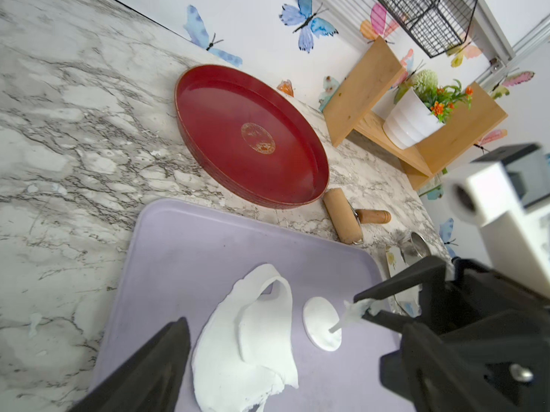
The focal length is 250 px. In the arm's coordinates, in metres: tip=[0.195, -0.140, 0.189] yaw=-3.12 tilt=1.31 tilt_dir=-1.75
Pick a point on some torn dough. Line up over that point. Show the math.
Torn dough: pixel (242, 359)
Where the gripper would land: (164, 398)
Offset right in the picture ~ 0.064 m
Offset up in the picture ~ 0.033 m
Picture right, in the arm's axes = (cos(yaw), sin(yaw)) = (cos(-3.12), sin(-3.12)) = (-1.000, -0.022)
Picture up, in the arm's axes = (-sin(yaw), cos(yaw)) = (0.022, -1.000)
Move = offset right * picture right + offset up * picture up = 0.064 * (-1.000, -0.022) + 0.033 * (0.022, -1.000) = (-0.063, -0.034) m
Target = tip + move = (0.195, -0.140) + (-0.063, -0.034) = (0.132, -0.174) m
Length of the move = sqrt((-0.063)**2 + (-0.034)**2) = 0.072 m
Lined up already (within 0.02 m)? 0.072 >= 0.02, so no
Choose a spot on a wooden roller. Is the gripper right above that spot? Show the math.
Wooden roller: pixel (347, 223)
Where the gripper would land: (164, 398)
Offset right in the picture ~ 0.215 m
Offset up in the picture ~ 0.238 m
Picture right, in the arm's axes = (cos(yaw), sin(yaw)) = (cos(-3.12), sin(-3.12)) = (-1.000, -0.022)
Picture up, in the arm's axes = (-sin(yaw), cos(yaw)) = (0.022, -1.000)
Move = offset right * picture right + offset up * picture up = 0.215 * (-1.000, -0.022) + 0.238 * (0.022, -1.000) = (-0.210, -0.243) m
Target = tip + move = (0.195, -0.140) + (-0.210, -0.243) = (-0.015, -0.383) m
Length of the move = sqrt((-0.210)**2 + (-0.243)**2) = 0.321 m
Lined up (within 0.02 m)? 0.321 >= 0.02, so no
